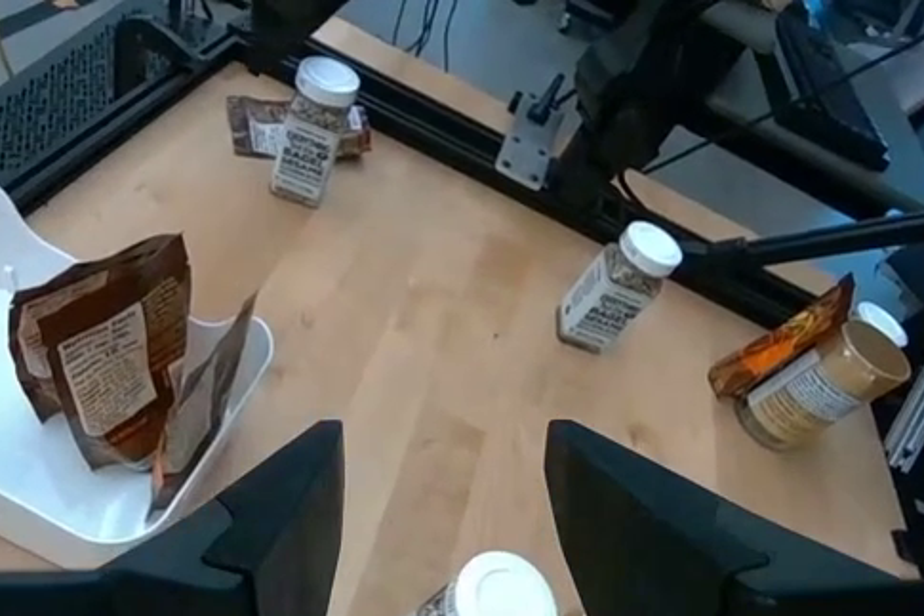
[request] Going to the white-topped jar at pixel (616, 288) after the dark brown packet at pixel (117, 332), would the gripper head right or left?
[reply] right
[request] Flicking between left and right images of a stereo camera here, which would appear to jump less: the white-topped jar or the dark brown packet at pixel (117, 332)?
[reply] the white-topped jar
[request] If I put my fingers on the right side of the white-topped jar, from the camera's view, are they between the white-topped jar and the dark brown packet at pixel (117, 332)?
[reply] no
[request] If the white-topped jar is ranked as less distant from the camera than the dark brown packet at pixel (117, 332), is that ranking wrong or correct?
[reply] wrong
